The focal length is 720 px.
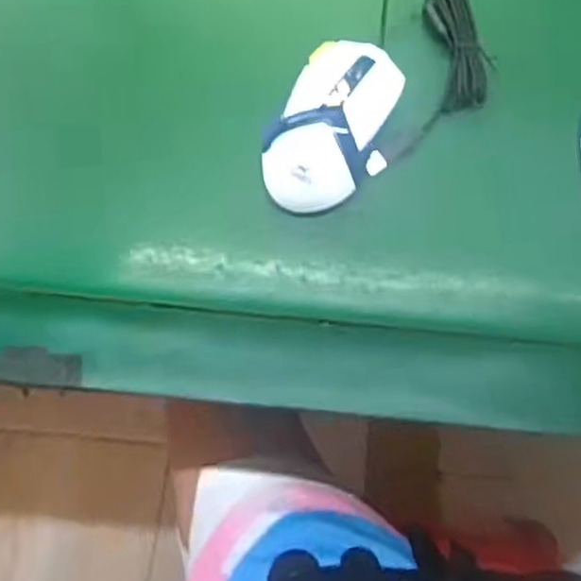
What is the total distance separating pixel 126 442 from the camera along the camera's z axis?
1.218 metres

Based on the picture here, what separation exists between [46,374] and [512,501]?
942mm

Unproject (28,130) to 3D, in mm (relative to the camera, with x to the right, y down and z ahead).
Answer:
(-184, -118, 523)

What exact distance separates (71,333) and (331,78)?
223 millimetres

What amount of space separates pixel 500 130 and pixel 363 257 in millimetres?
132

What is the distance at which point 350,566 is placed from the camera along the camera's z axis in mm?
713

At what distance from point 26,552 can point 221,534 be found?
670mm

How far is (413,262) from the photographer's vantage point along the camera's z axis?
48.1 centimetres

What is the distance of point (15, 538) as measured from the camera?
122.3cm

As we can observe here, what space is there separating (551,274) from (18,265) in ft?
1.199

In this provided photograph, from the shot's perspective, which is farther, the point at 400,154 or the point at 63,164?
the point at 63,164

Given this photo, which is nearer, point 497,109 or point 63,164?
point 497,109

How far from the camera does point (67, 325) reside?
469mm

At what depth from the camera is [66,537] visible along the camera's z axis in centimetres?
122.4

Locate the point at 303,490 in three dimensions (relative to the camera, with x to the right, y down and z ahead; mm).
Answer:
(16, 164, 678)

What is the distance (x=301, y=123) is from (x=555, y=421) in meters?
0.244

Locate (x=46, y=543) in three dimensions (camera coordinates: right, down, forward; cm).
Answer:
(-35.1, 35.4, 122.4)

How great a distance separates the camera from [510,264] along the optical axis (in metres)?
0.469

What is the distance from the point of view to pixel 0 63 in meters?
0.505

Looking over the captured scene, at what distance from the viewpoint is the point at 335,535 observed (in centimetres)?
66.7

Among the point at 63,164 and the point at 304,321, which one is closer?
the point at 304,321
